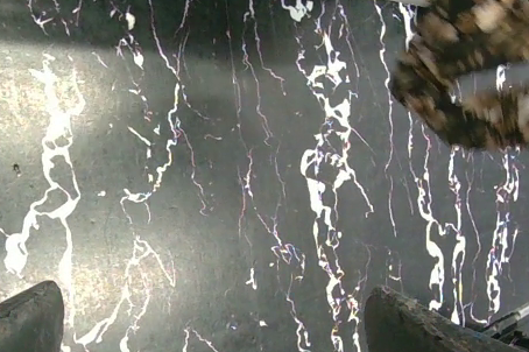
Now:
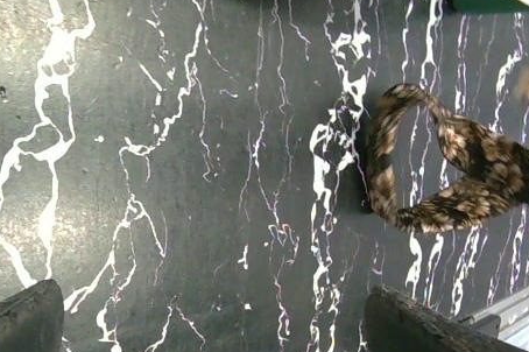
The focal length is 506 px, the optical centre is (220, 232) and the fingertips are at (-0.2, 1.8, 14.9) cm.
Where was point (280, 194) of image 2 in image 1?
[278, 217]
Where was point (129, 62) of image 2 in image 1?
[119, 126]
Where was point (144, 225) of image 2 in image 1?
[151, 261]
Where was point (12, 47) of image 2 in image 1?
[20, 132]
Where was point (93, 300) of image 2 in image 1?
[115, 329]
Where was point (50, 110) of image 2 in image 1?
[57, 176]
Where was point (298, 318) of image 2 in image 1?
[317, 330]
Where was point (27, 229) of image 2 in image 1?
[49, 275]
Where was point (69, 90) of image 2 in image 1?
[70, 158]
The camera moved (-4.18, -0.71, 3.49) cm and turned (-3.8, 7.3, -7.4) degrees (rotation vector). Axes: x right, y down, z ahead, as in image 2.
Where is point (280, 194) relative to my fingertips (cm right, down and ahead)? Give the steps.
Same point in image 1: (278, 217)
Lens distortion: small
Without the rotation = (278, 217) rotated by (3.8, -7.3, 7.4) degrees = (217, 187)
Shift in x = 217 - 280 = -63 px
Pixels from centre = 217 - 220 = -3 px
Depth = (focal length * move right - pixels from centre * move ahead) / shift = (506 * (-4.18) - (-3) * 3.49) / (-63) = (-2115.08 - (-10.47)) / (-63) = -2104.61 / (-63) = 33.4 cm
Right of the camera = (x - centre x) * depth / focal length = (280 - 220) * 33.4 / 506 = 4.0 cm
Down from the camera = (y - centre y) * depth / focal length = (194 - 232) * 33.4 / 506 = -2.5 cm
Offset = (right, down, depth) - fingertips = (4.0, -2.5, 33.4) - (-0.2, 1.8, 14.9) = (4.2, -4.3, 18.5) cm
If I closed now, would that point be between the fingertips? no
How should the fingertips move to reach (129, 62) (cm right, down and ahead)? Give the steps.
Same point in image 1: (119, 126)
Lens distortion: small
Without the rotation = (119, 126) rotated by (3.8, -7.3, 7.4) degrees = (65, 69)
Shift in x = 65 - 129 = -64 px
Pixels from centre = 65 - 220 = -155 px
Depth = (focal length * move right - pixels from centre * move ahead) / shift = (506 * (-4.18) - (-155) * 3.49) / (-64) = (-2115.08 - (-540.95)) / (-64) = -1574.13 / (-64) = 24.6 cm
Right of the camera = (x - centre x) * depth / focal length = (129 - 220) * 24.6 / 506 = -4.4 cm
Down from the camera = (y - centre y) * depth / focal length = (62 - 232) * 24.6 / 506 = -8.3 cm
Offset = (right, down, depth) - fingertips = (-4.4, -8.3, 24.6) - (-0.2, 1.8, 14.9) = (-4.2, -10.1, 9.7) cm
If I closed now, would that point be between the fingertips? no
